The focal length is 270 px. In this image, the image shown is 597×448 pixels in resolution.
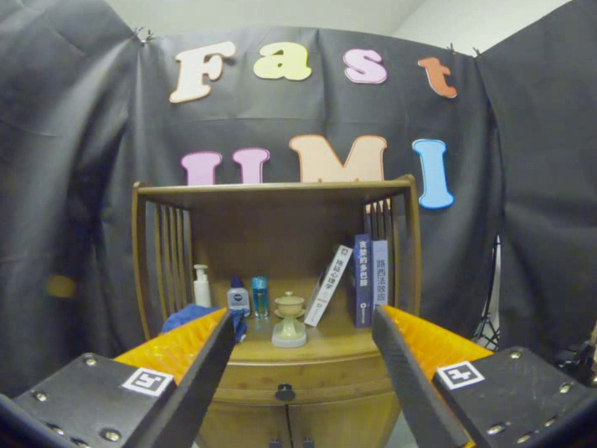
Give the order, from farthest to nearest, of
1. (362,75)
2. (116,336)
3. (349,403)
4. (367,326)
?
1. (362,75)
2. (116,336)
3. (367,326)
4. (349,403)

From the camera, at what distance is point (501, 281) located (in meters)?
0.973

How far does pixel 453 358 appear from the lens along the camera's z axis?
0.086 meters

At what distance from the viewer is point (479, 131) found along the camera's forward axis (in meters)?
0.982

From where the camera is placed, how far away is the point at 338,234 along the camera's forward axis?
33.13 inches

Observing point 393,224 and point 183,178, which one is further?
point 183,178

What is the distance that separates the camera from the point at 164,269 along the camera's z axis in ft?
1.934

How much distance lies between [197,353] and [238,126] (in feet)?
3.122

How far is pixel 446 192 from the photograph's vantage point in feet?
3.089

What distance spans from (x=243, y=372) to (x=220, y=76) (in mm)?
1152

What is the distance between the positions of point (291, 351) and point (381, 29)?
3.162 metres

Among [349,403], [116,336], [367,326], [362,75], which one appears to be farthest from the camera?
[362,75]

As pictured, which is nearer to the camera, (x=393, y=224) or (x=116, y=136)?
(x=393, y=224)

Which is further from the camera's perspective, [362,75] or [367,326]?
[362,75]

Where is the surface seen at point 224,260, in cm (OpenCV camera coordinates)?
(-22.4, 13.1, 80.9)

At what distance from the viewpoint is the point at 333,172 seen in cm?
90.0

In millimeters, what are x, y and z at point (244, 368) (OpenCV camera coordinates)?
(-103, 321, 452)

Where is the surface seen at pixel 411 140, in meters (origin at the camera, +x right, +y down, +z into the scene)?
(0.441, -0.369, 0.957)

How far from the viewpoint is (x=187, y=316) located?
0.562 m

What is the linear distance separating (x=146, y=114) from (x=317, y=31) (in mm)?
932

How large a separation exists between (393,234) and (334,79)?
2.637 ft

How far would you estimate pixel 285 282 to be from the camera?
0.818m

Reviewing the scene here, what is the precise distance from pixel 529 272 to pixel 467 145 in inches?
27.68
